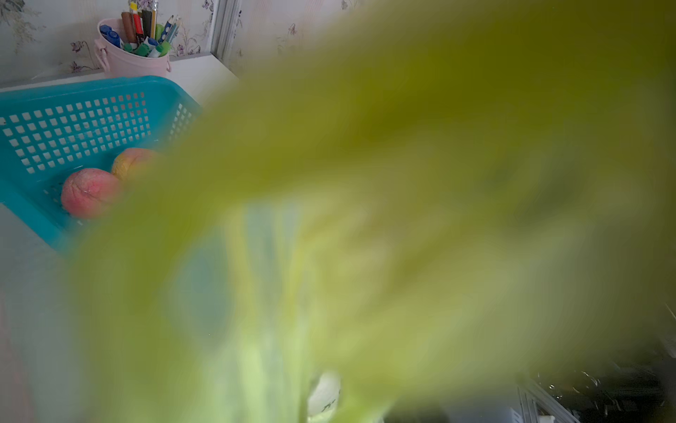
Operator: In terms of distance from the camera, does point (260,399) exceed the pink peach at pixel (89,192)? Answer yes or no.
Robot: no
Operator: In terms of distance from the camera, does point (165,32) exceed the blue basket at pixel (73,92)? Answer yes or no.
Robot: yes
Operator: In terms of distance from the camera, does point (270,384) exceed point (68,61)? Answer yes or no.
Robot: no
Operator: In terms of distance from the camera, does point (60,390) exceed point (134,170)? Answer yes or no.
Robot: no
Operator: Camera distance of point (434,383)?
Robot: Point (434,383) sits about 7.6 inches away.
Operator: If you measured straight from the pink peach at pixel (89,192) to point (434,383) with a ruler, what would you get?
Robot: Looks like 17.2 inches.
